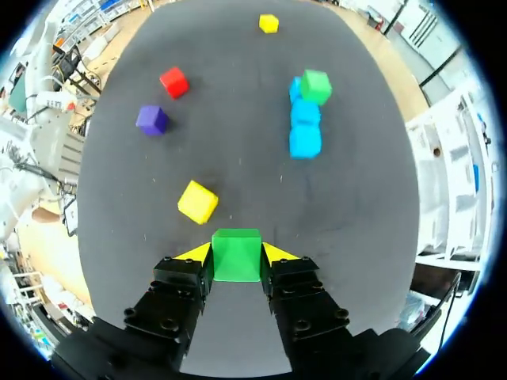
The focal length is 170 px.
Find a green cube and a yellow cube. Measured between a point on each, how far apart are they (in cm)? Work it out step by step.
Green cube: at (315, 85), depth ≈ 15.4 cm
Yellow cube: at (198, 202), depth ≈ 16.5 cm
Difference across the image ≈ 18.4 cm
Depth difference = 16.5 − 15.4 = 1.1 cm
Straight-line distance = √(difference across the image² + depth difference²) = √(18.4² + 1.1²) = 18.4 cm
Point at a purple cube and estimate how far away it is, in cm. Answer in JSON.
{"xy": [152, 119], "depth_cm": 17.7}
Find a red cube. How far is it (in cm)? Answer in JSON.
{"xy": [173, 81], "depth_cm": 18.7}
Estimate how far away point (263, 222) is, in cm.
19.2
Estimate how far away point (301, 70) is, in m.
0.224
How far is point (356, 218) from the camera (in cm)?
19.3
